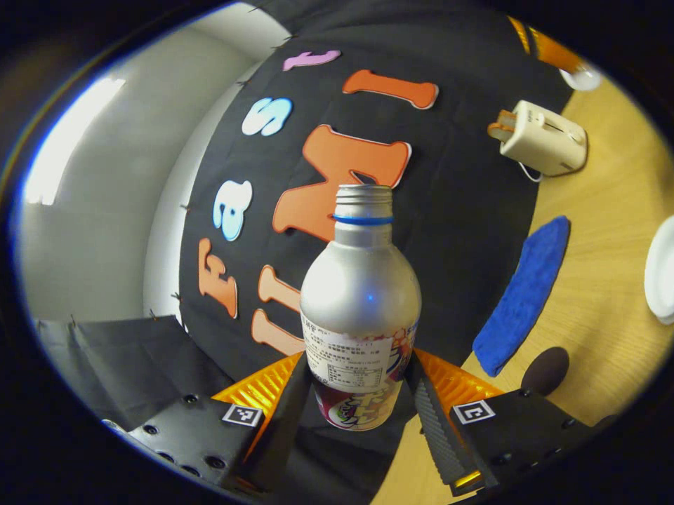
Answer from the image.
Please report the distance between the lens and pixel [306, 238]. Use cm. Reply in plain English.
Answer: Pixel [306, 238] has a depth from the camera of 53.4 centimeters.
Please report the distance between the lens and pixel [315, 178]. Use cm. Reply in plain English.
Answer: Pixel [315, 178] sits 52.7 centimeters from the camera.
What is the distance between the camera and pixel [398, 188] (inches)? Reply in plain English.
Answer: Pixel [398, 188] lies at roughly 18.0 inches from the camera.
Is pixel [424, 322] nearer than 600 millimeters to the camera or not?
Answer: yes
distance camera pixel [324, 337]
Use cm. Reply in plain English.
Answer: Pixel [324, 337] has a depth from the camera of 8.6 centimeters.
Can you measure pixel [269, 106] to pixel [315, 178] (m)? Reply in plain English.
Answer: The 3D distance between pixel [269, 106] and pixel [315, 178] comes to 0.437 meters.
